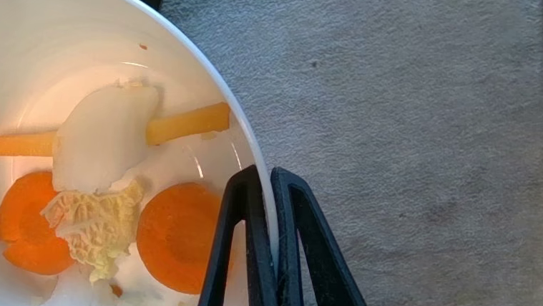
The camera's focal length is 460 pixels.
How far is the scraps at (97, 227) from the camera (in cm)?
14.8
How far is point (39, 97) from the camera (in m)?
0.149
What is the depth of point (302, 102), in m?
0.732
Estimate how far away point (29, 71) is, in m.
0.141
